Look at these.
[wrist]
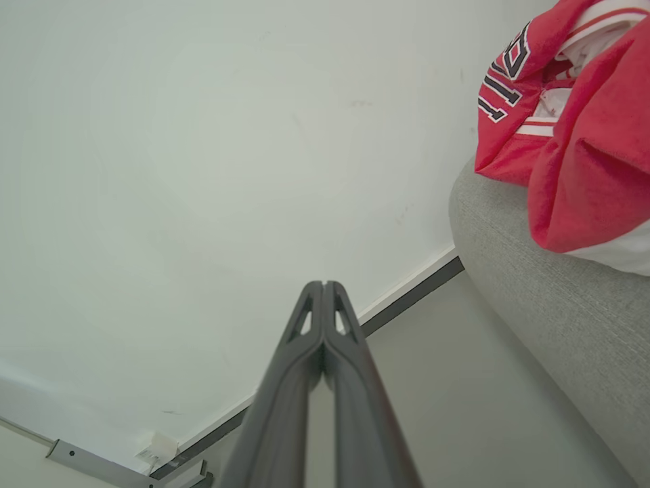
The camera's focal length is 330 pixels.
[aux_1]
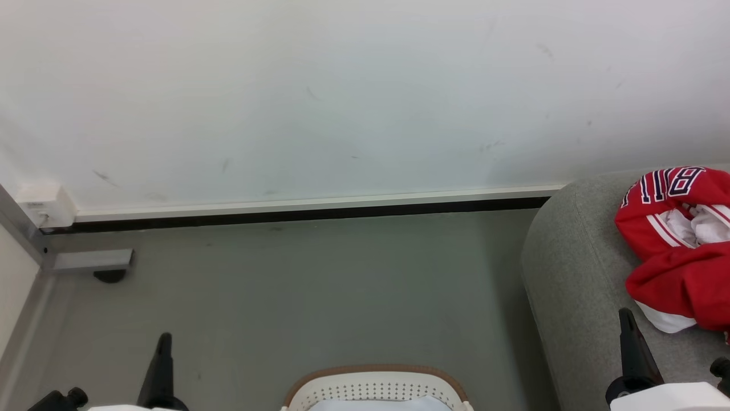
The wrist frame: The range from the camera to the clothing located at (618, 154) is 5.4 in.
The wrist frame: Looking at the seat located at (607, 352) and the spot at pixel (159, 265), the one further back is the spot at pixel (159, 265).
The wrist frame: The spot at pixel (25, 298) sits 28.0 in from the camera.
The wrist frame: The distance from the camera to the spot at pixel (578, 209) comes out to 6.8 in.
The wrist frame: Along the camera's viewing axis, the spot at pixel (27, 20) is 19.8 in out.
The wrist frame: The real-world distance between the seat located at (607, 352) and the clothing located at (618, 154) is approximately 5.1 in.
